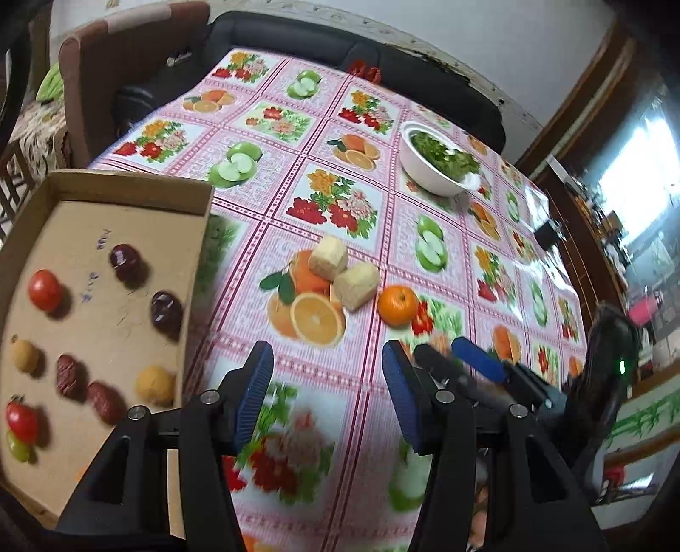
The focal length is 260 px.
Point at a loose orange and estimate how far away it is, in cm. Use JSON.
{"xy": [398, 305], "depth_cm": 20.9}
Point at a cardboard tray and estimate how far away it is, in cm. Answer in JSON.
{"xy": [128, 191], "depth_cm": 17.9}
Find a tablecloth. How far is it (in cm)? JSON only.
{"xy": [374, 128], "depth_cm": 39.0}
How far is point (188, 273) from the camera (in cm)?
18.6
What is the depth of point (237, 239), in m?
0.221
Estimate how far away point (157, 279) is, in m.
0.173
